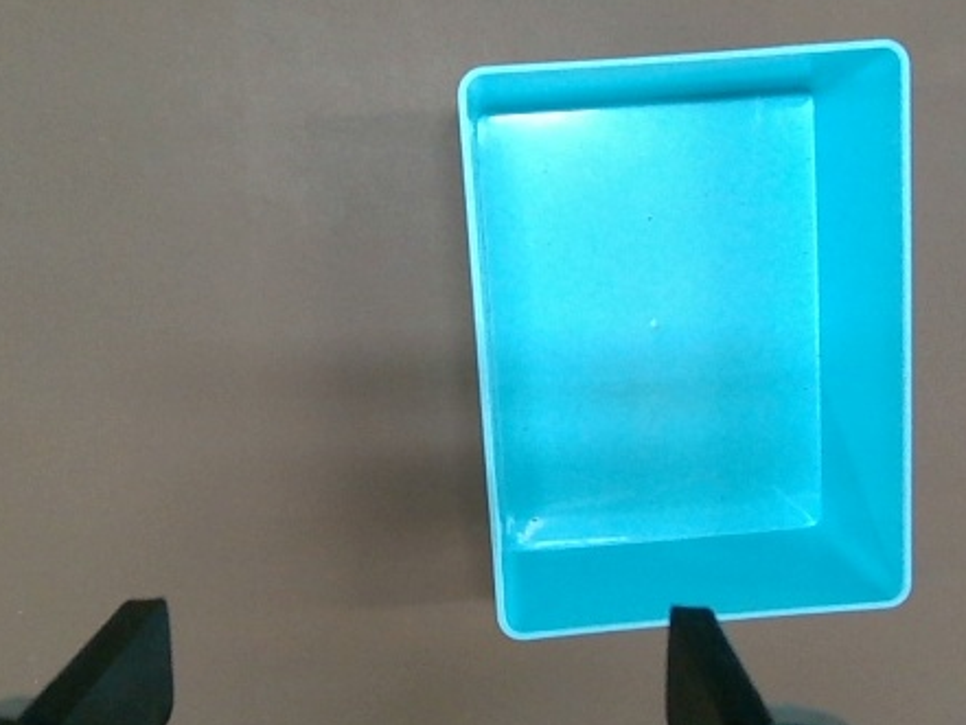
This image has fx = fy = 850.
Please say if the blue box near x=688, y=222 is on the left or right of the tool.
Right, no doubt.
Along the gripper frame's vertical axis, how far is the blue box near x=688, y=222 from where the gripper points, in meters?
Shift 0.077m up.
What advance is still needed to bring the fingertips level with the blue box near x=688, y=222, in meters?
That'd be 0.406m.
